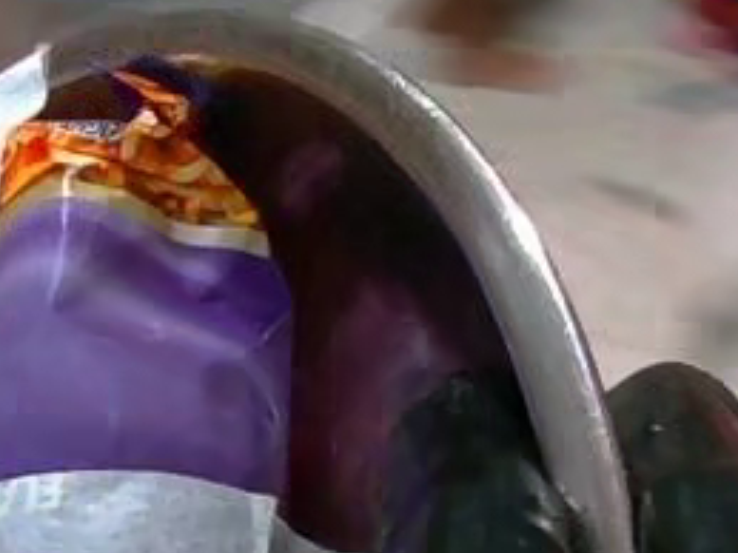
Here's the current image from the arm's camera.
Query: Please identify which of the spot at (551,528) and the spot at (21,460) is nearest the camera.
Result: spot at (551,528)
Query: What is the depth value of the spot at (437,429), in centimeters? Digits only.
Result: 7.7
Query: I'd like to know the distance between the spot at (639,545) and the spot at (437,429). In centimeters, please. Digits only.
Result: 1.6
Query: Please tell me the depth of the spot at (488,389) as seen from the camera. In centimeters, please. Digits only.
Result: 8.4
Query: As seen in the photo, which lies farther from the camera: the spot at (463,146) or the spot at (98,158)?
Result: spot at (98,158)
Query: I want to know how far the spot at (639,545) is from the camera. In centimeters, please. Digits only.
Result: 6.9
